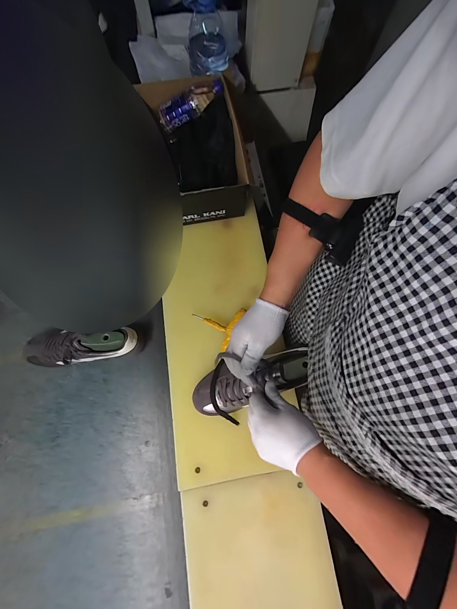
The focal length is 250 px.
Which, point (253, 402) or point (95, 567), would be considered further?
point (95, 567)

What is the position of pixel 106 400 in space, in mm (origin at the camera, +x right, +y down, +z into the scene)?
(-289, 226, 605)

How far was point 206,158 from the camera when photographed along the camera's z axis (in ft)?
2.07

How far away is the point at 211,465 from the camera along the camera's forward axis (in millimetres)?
513

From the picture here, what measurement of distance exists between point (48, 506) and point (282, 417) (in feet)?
1.84

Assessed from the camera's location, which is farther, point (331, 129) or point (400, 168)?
point (331, 129)

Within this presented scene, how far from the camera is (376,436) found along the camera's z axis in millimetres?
265

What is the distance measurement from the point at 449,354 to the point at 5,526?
0.84m

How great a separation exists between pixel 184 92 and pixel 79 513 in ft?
3.35

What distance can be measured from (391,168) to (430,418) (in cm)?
24.2

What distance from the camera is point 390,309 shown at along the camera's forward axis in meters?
0.23

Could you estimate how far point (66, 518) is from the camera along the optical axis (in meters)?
0.54

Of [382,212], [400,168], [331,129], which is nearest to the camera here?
[400,168]

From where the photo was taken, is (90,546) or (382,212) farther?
(90,546)

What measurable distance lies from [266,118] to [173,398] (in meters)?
0.98

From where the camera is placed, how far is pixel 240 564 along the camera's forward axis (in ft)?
1.62

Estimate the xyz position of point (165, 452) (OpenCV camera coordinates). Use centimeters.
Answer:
(-14.0, 32.8, 57.2)

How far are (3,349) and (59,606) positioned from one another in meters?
0.55

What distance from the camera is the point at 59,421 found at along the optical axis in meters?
0.59

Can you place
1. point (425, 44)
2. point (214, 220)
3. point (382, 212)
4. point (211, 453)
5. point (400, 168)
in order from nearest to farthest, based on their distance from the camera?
point (425, 44), point (400, 168), point (382, 212), point (211, 453), point (214, 220)

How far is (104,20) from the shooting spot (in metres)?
0.85

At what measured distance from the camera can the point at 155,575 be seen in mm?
524

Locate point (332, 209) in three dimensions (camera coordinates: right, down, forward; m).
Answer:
(0.142, -0.131, 0.344)
